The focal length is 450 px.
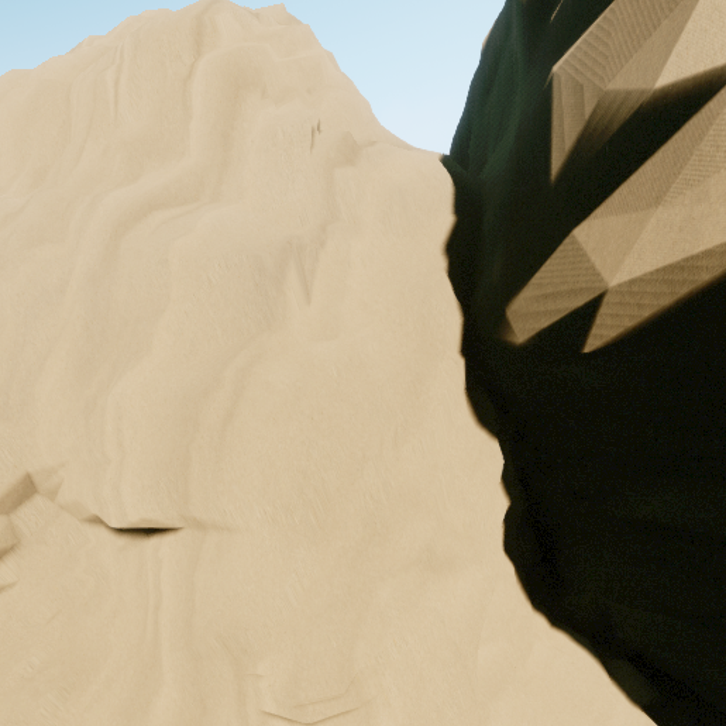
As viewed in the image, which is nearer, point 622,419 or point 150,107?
point 622,419

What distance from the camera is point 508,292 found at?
584 cm

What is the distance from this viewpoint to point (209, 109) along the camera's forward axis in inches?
281

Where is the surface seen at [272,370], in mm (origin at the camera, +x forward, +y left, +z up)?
(5771, 1174, -107)

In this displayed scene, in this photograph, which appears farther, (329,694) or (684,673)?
(684,673)

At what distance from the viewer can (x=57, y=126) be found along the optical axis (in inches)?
326

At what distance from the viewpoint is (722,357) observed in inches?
179

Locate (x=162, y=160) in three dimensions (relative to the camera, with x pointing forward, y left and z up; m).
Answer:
(7.31, 3.22, 3.22)

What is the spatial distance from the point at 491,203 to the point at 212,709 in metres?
8.08

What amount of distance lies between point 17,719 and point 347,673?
449 cm

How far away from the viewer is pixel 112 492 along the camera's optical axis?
18.7 feet

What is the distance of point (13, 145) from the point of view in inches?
331

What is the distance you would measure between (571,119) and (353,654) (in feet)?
20.5

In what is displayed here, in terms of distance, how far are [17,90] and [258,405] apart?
335 inches

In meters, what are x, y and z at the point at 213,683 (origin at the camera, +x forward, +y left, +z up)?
(5.76, 2.04, -4.37)

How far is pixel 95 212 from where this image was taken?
6.71m

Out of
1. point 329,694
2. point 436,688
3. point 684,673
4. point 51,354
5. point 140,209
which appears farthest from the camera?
point 684,673

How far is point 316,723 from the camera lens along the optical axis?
5509 millimetres

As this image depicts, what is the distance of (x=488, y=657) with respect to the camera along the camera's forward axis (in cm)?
658

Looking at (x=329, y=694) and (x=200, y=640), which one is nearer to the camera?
(x=329, y=694)

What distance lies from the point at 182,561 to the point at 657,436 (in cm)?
651

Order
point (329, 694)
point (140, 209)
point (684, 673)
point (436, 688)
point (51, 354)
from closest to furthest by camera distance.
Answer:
point (329, 694) < point (436, 688) < point (51, 354) < point (140, 209) < point (684, 673)

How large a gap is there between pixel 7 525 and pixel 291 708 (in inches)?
186
